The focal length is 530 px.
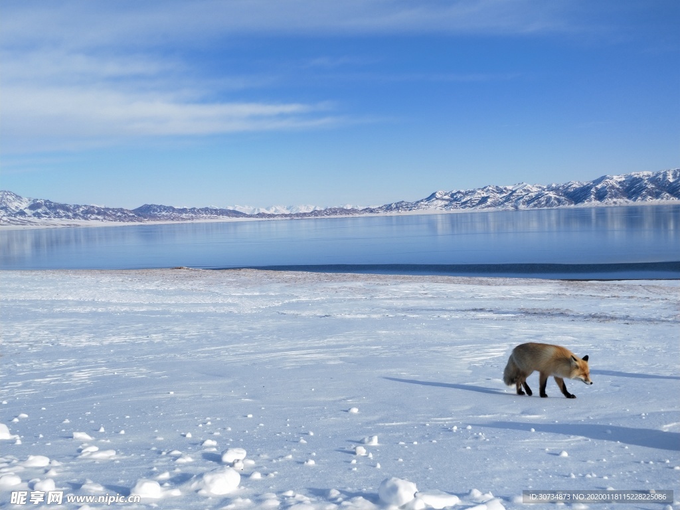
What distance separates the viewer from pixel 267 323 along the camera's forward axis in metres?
16.1

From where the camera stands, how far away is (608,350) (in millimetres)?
11031

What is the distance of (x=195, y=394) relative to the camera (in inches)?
304

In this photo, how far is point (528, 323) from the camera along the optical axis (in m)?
15.9

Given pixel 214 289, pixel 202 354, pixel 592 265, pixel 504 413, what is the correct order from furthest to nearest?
pixel 592 265 > pixel 214 289 > pixel 202 354 > pixel 504 413

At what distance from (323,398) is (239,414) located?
4.14 feet

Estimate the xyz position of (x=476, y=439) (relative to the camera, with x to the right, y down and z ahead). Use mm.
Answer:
(1372, 1853, 5297)

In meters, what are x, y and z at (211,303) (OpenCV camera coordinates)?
(-5.26, 2.00, 21.55)

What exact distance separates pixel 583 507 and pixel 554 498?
21 cm

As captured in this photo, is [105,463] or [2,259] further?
[2,259]

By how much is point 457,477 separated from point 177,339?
1054 centimetres

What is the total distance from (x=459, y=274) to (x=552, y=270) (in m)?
7.79

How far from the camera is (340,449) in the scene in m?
5.06

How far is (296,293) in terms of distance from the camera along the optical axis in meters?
25.2

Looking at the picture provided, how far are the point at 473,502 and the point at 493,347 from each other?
7873 millimetres

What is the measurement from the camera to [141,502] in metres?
3.88

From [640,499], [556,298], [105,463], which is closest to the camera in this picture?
[640,499]

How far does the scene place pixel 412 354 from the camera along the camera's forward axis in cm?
1100

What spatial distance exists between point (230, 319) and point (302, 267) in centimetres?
3336

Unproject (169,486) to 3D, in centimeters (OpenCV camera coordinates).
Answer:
(-134, 182, 413)

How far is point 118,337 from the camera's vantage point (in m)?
13.8

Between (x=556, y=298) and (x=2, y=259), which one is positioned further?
(x=2, y=259)

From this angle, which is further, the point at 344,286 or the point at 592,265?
the point at 592,265
